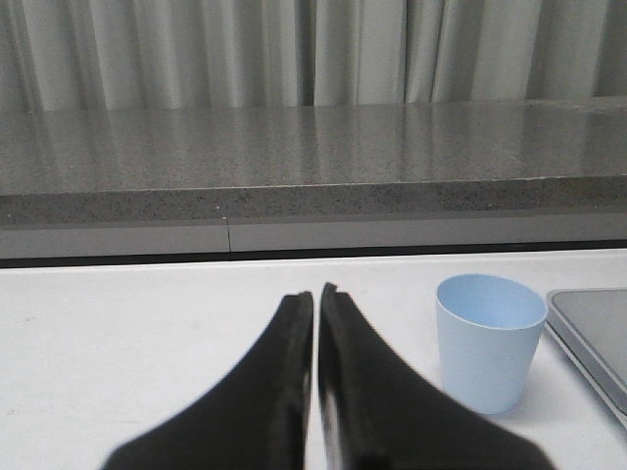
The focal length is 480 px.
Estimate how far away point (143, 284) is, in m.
0.544
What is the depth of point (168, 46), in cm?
110.3
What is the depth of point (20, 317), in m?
0.485
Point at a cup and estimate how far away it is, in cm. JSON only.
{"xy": [489, 341], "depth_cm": 32.0}
